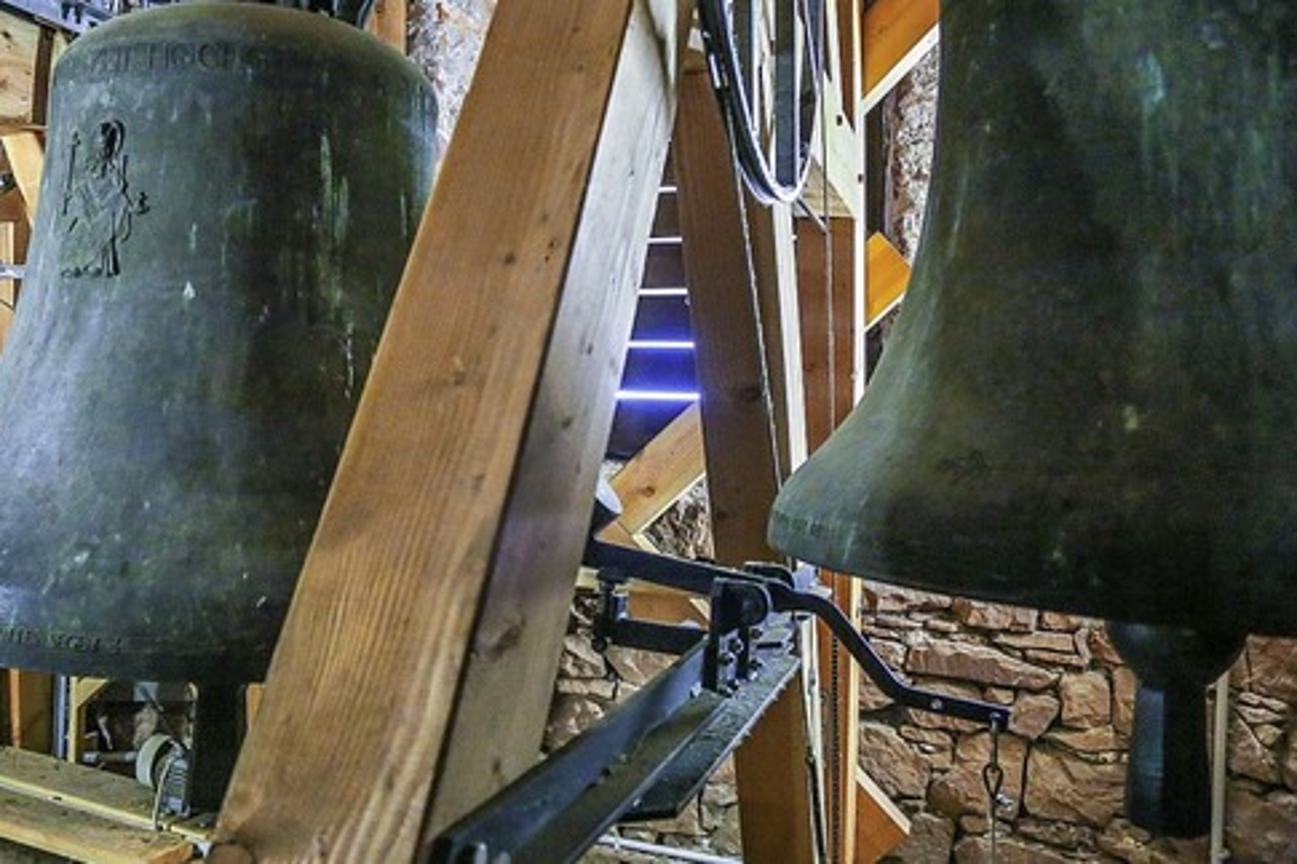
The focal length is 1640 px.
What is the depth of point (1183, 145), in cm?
164.3
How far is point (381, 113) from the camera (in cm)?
195.6
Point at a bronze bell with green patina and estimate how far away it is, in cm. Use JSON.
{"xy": [175, 349], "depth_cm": 183.1}
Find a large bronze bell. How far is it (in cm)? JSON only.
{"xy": [1100, 295], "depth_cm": 162.9}
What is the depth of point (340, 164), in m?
1.924
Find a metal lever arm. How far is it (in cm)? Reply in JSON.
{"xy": [787, 603], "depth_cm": 249.7}
